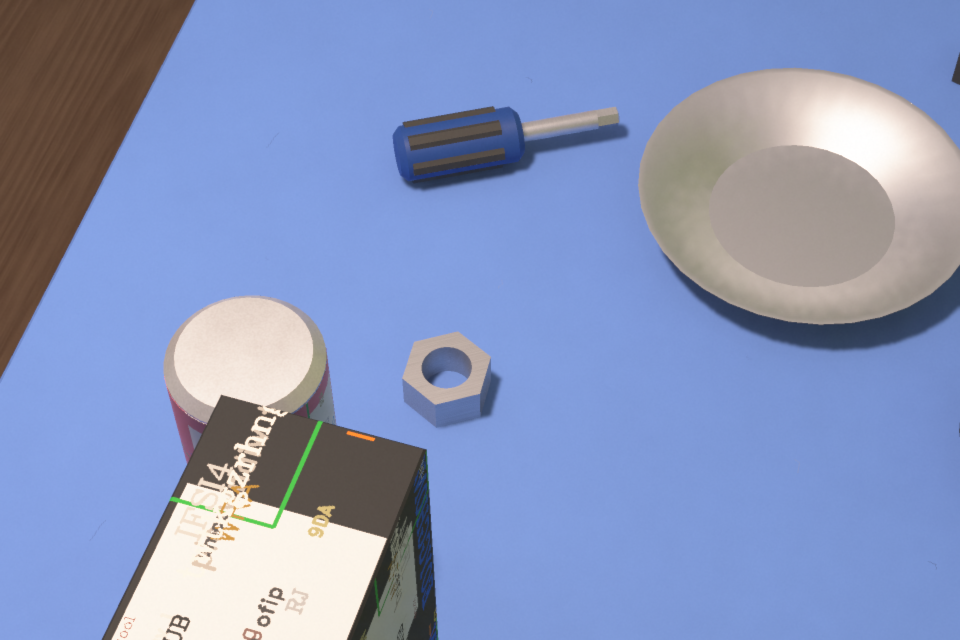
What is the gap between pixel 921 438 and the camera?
71.3 cm

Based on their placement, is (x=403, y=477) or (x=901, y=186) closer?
(x=403, y=477)

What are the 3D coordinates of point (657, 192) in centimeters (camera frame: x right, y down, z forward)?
(7.7, -5.5, 76.8)

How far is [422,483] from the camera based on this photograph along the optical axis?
521 millimetres

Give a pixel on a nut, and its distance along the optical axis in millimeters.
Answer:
(441,360), 728 millimeters

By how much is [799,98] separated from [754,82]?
2.2 cm

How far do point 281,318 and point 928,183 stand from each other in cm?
32.9

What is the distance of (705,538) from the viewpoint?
68.7 cm

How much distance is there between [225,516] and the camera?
50.1cm

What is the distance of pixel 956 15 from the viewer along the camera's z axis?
85.6 cm

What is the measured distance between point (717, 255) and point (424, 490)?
0.273 meters

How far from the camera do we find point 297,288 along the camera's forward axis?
761mm

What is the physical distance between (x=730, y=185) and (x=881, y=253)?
0.239ft

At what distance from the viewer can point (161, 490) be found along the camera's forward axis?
2.301 ft

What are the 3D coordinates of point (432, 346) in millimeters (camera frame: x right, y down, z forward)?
(-19, 11, 721)

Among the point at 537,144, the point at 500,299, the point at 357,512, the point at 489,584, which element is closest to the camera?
the point at 357,512

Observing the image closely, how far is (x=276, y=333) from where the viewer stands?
22.85 inches

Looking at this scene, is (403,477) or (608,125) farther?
(608,125)
